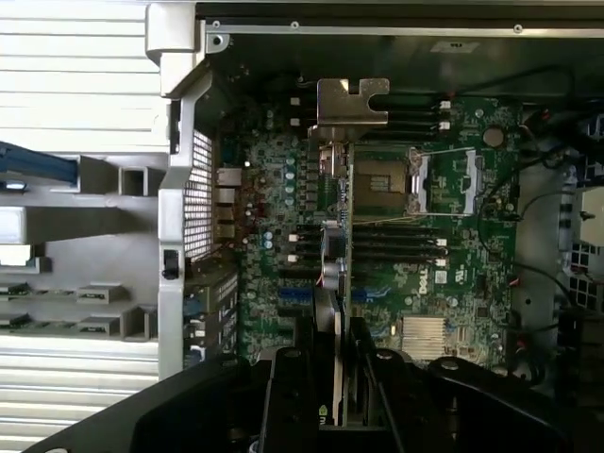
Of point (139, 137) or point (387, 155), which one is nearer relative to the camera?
point (387, 155)

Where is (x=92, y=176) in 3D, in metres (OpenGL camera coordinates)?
(-0.220, 0.058, -0.389)

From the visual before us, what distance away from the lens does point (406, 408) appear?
8.1 cm

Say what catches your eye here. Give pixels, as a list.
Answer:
- silver metal bracket [351, 102]
- gpu [337, 274]

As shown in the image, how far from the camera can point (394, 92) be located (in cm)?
37.0

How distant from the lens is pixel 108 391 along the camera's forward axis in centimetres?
42.7

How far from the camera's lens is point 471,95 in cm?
37.0

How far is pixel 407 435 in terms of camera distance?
0.07m

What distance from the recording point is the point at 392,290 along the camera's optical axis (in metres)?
0.39

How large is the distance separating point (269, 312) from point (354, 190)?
0.16 m

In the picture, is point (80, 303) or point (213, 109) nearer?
point (213, 109)

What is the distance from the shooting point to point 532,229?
390 mm

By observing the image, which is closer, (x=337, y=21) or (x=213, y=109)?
(x=337, y=21)

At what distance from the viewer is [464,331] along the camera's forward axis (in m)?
0.39

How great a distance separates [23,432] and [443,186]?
55.5 cm

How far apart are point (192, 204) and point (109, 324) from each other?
202 mm

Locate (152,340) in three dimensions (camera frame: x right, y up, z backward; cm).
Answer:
(-17.0, -12.5, -42.3)

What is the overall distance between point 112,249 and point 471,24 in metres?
0.40
